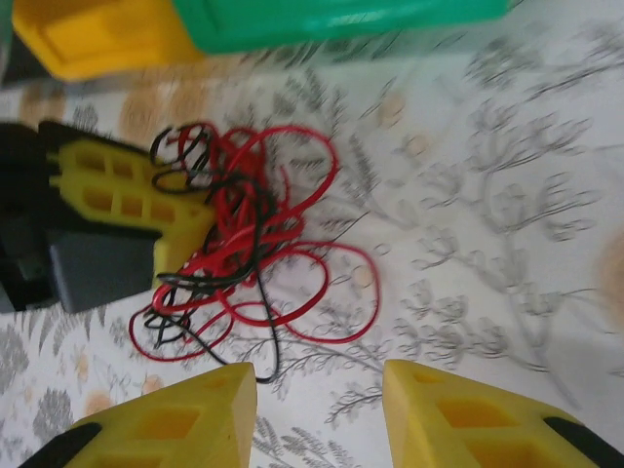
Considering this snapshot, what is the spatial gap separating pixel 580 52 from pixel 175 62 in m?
0.162

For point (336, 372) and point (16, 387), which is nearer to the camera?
point (336, 372)

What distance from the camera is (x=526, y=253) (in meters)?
0.124

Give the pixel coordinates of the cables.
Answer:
(253, 244)

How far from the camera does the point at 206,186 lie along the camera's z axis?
0.531 ft

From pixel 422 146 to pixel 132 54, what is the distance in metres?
0.146

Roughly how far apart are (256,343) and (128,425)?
0.385 feet

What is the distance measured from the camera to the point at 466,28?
13.7cm

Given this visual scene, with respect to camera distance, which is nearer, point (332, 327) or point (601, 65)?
point (601, 65)

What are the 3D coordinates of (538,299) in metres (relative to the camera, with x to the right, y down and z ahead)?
(0.072, 0.021, 0.122)

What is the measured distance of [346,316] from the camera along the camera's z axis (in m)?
0.156

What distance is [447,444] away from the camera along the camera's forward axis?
0.187 feet

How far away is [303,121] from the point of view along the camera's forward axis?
17.1cm

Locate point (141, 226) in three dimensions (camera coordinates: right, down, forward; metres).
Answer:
(-0.062, -0.003, 0.135)

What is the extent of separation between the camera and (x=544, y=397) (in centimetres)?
12.0

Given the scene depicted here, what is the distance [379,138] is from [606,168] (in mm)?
75

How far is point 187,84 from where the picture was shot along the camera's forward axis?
0.211 metres

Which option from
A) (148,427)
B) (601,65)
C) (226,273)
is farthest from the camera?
(226,273)
